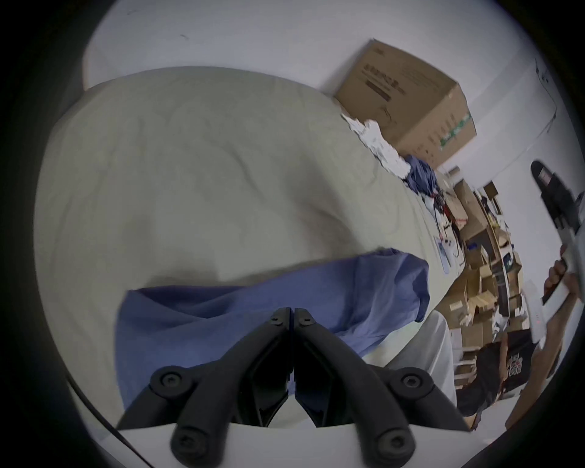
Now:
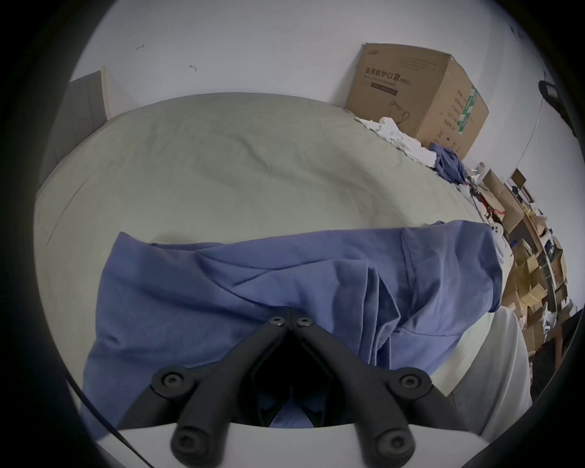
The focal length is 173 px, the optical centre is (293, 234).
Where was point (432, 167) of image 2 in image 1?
[404, 179]
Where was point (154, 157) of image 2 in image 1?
[151, 169]
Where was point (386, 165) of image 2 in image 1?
[360, 183]
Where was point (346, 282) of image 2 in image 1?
[314, 299]
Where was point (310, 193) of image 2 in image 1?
[294, 223]
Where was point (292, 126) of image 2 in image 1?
[282, 132]
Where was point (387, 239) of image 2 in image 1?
[344, 268]
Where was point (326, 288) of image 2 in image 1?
[303, 303]
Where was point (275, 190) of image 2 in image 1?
[269, 221]
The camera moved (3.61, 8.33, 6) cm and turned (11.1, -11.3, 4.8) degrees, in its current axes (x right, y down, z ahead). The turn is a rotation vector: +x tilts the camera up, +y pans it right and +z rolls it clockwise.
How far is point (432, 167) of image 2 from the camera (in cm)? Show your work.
In image 1: (404, 179)
Lens distortion: too large to triangulate
Depth by eye ≈ 46.8 cm
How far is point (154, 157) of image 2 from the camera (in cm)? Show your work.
In image 1: (151, 169)
Lens distortion: too large to triangulate
Depth by eye ≈ 20.5 cm
